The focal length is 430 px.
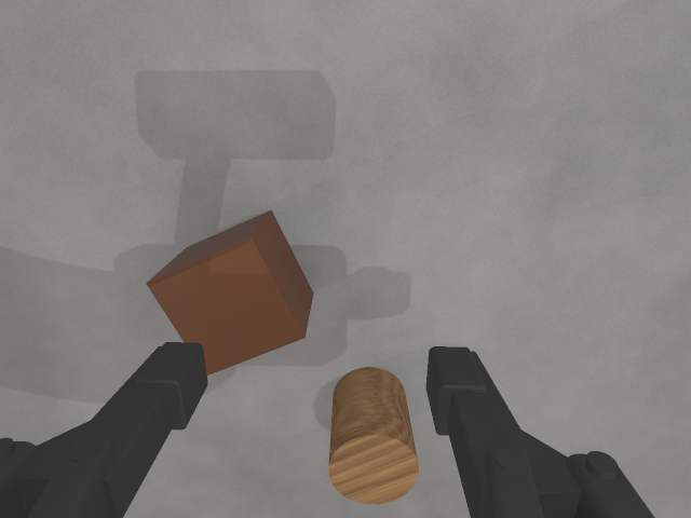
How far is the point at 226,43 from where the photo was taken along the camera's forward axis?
0.486 ft

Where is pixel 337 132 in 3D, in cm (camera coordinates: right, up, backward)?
(-0.3, 4.6, -15.8)

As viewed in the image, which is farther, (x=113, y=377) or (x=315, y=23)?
(x=113, y=377)

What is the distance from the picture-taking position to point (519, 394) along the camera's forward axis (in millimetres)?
196

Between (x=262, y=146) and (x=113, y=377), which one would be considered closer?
(x=262, y=146)

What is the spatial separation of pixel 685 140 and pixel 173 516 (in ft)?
0.935

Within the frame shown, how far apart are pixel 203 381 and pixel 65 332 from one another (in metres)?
0.117

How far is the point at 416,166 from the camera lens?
0.530ft

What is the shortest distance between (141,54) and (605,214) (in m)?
0.180

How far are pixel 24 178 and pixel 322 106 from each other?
117 mm

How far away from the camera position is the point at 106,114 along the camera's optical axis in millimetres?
157

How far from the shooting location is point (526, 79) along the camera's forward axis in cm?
15.1

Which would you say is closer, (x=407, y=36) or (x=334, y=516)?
(x=407, y=36)

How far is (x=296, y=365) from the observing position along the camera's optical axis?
0.192 m

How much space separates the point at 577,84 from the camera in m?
0.151

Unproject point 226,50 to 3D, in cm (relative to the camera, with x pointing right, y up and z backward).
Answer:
(-4.1, 7.2, -14.9)

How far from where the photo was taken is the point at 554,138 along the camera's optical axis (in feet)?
0.517
